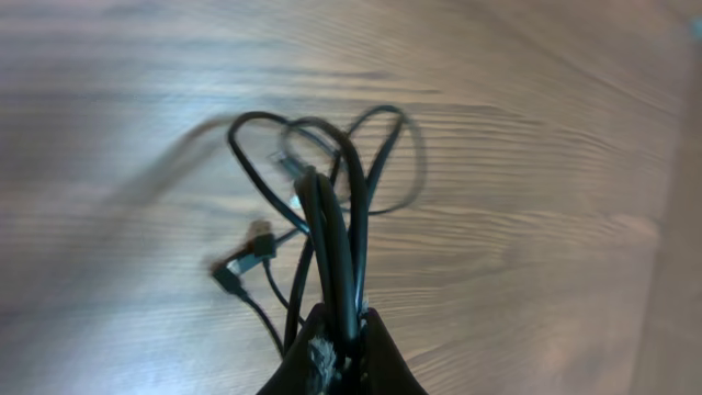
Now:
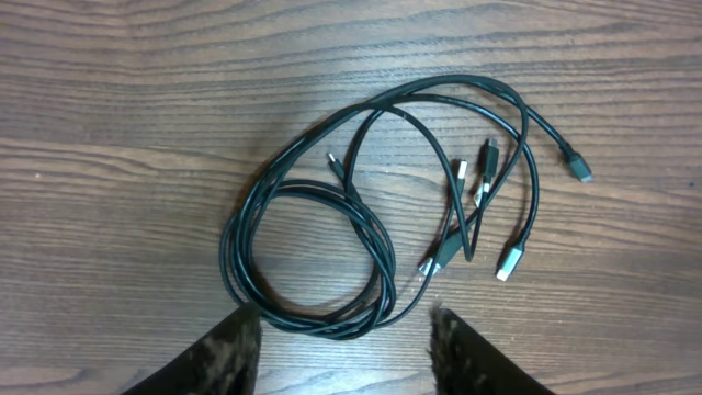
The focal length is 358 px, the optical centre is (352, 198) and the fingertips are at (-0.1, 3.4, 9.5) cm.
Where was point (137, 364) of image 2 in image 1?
out of view
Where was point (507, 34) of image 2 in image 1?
[282, 71]
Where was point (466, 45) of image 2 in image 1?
[245, 77]
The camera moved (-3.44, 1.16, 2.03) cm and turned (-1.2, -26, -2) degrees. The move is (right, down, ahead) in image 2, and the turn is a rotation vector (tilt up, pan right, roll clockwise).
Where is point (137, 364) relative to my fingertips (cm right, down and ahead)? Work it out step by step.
In image 1: out of view, so can't triangulate
Depth ≈ 26.2 cm
Right of the camera ≈ -15.9 cm
Down from the camera ≈ 12.4 cm
From the fingertips = (right, down, depth) - fingertips = (-15.9, 12.4, 26.2) - (-0.1, 3.4, 9.5) = (-15.8, 9.0, 16.7) cm
Would the fingertips close on that exact spot? no
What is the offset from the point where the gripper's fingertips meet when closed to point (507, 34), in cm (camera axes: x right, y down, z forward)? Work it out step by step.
In image 1: (282, 71)
Lens distortion: small
With the camera's turn undone = (282, 71) rotated by (1.2, 26, 2) degrees = (452, 60)
Shift in x = 452 - 507 = -55 px
Pixels from centre = 452 - 352 = 100 px
Depth = (focal length * move right - pixels from centre * move ahead) / shift = (358 * (-3.44) - 100 * 2.03) / (-55) = (-1231.52 - 203) / (-55) = -1434.52 / (-55) = 26.1 cm
Right of the camera ≈ 11.4 cm
Down from the camera ≈ -12.0 cm
From the fingertips = (right, down, depth) - fingertips = (11.4, -12.0, 26.1) - (-0.1, 3.4, 9.5) = (11.5, -15.4, 16.6) cm
Would the fingertips close on that exact spot? no
